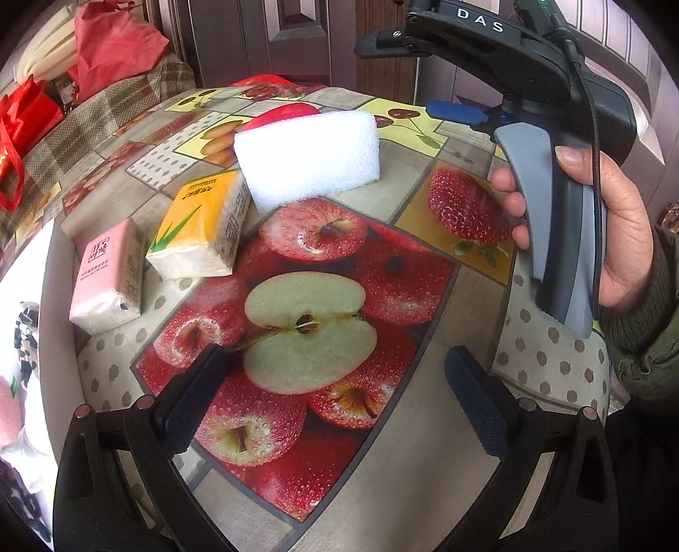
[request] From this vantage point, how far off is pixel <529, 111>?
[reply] 9.4 cm.
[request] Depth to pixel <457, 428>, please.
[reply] 9.1 cm.
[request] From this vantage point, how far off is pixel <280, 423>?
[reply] 9.6 cm.
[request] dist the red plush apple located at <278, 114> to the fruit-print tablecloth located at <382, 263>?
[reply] 13.6 cm.
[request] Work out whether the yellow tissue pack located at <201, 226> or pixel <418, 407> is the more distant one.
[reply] The yellow tissue pack located at <201, 226>.
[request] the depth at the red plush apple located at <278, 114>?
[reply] 16.6 cm.
